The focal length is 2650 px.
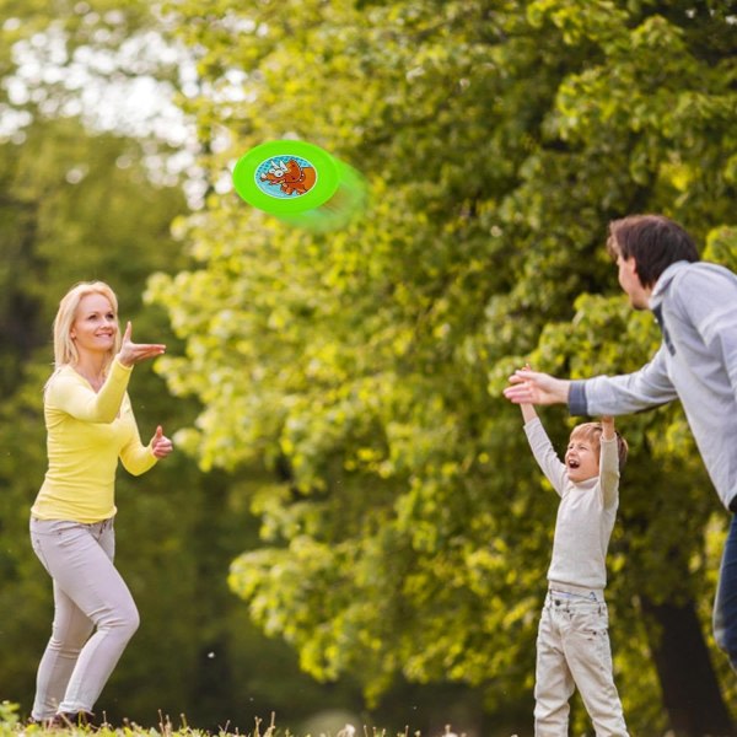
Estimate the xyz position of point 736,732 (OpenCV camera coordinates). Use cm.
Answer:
(351, 348, 2536)

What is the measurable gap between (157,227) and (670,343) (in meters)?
39.4

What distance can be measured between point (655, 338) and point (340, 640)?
10.3 m

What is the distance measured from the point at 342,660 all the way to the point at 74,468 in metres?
17.8

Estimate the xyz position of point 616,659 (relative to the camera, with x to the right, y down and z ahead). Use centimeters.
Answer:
(267, 313, 2861)

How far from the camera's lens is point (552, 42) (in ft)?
75.2

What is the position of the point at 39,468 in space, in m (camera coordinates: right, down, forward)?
(-5.30, 1.61, 42.78)

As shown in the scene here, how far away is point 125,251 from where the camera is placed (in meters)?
45.9

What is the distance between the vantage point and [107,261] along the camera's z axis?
45406 millimetres

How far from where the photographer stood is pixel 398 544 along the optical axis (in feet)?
95.2

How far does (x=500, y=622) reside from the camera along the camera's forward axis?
95.0 feet

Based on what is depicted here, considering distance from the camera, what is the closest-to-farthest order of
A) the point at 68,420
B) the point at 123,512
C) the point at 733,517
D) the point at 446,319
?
the point at 733,517
the point at 68,420
the point at 446,319
the point at 123,512

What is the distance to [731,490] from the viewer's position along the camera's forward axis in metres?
8.10

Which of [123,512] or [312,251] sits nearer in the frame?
[312,251]

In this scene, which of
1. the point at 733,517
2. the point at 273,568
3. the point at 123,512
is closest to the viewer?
the point at 733,517

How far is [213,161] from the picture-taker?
31.2 m

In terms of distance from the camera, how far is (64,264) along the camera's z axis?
44.9 meters

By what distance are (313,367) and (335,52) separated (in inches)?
258

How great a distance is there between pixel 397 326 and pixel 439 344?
149 cm

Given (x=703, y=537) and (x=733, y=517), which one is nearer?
(x=733, y=517)

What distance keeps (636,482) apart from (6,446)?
62.0 feet

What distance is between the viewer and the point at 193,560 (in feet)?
155
